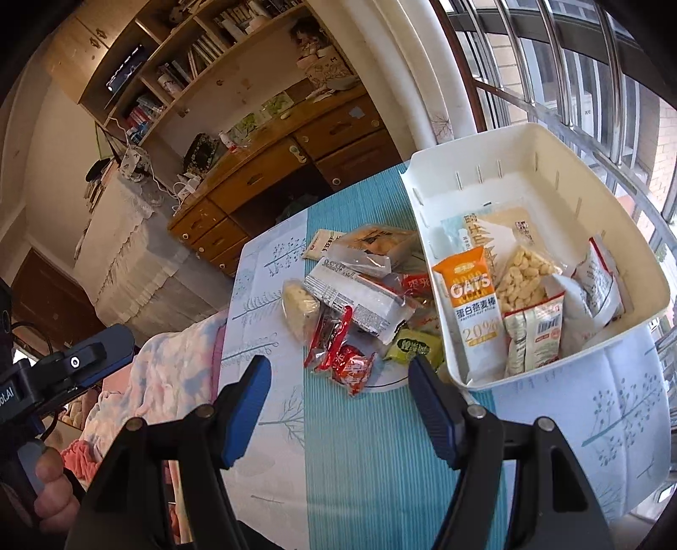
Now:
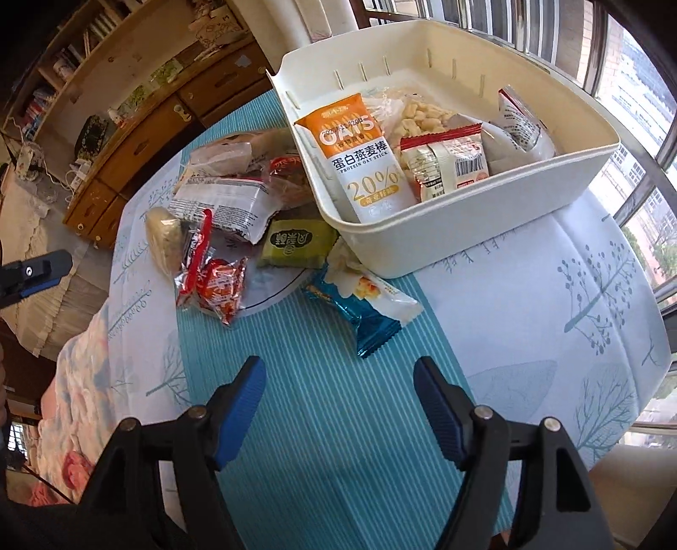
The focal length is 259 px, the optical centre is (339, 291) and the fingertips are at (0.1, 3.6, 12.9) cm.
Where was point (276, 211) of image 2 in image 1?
[404, 320]
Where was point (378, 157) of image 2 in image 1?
[488, 310]
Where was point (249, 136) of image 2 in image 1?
[384, 240]
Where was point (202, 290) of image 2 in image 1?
[338, 371]
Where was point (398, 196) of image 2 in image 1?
[494, 341]
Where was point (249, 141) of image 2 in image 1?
[388, 254]
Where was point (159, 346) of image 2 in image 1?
[282, 392]
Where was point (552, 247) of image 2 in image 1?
[595, 380]
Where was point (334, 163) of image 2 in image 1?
[457, 313]
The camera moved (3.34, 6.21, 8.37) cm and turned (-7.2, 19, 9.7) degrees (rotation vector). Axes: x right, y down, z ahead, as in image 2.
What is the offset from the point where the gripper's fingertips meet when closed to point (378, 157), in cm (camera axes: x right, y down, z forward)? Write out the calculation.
Same point in image 1: (488, 310)
Lens distortion: too large to triangulate
Depth ≈ 15.6 cm
Right of the camera ≈ 2.6 cm
Down from the camera ≈ -9.0 cm
Offset = (right, down, depth) − fingertips = (2.6, -9.0, 15.6) − (0.1, 3.6, 12.9) = (2.5, -12.6, 2.7) cm
Would closing now pinch that exact spot? no
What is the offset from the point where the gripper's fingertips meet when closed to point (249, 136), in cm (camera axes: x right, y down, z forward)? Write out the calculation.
Same point in image 1: (384, 240)
Lens distortion: too large to triangulate
Depth ≈ 21.6 cm
Right of the camera ≈ -9.1 cm
Down from the camera ≈ -15.7 cm
Offset = (right, down, depth) − fingertips = (-9.1, -15.7, 21.6) − (0.1, 3.6, 12.9) = (-9.2, -19.3, 8.7) cm
Would closing now pinch that exact spot? no
